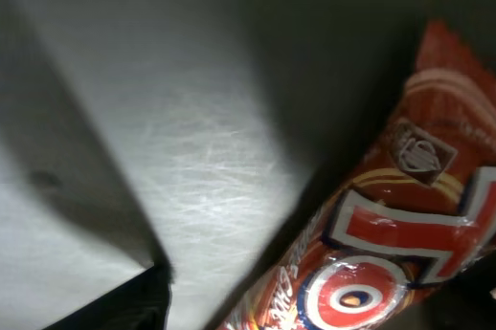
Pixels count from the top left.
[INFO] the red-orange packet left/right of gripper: Right
